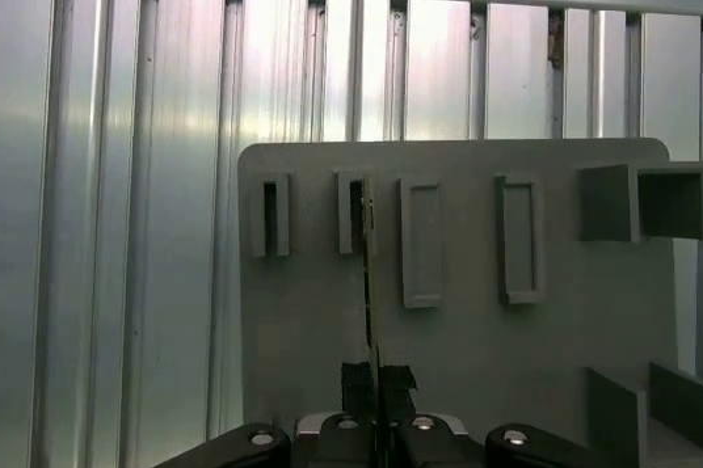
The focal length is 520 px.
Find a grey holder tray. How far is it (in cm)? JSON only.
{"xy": [513, 316], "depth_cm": 24.0}
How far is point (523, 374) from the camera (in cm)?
24.0
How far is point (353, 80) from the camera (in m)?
0.251
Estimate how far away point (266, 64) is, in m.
0.249
